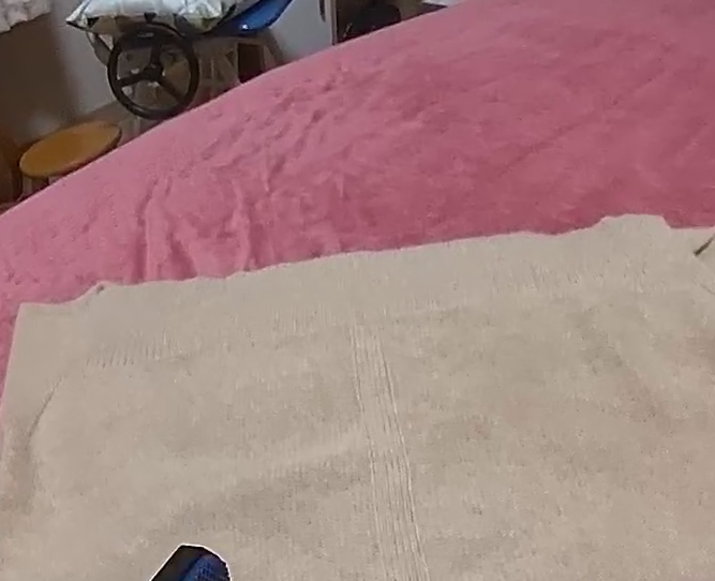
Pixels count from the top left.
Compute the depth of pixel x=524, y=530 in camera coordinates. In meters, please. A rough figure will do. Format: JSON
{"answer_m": 0.29}
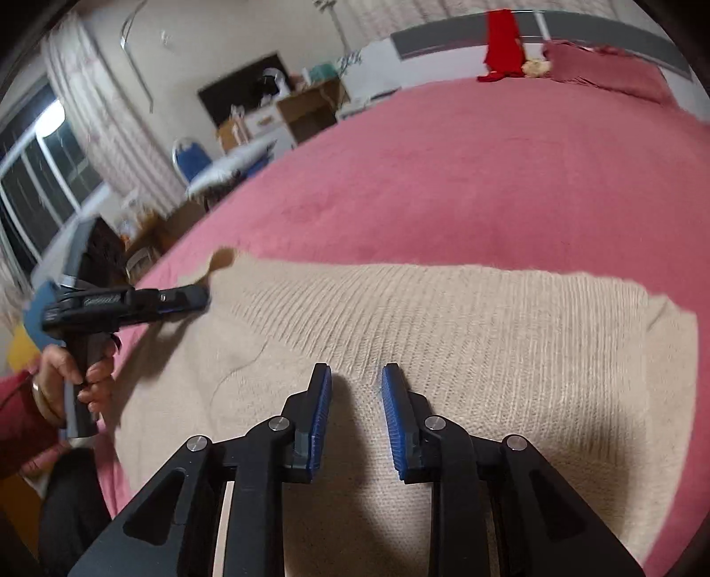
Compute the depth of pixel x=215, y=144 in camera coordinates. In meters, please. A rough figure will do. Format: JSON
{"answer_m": 1.69}
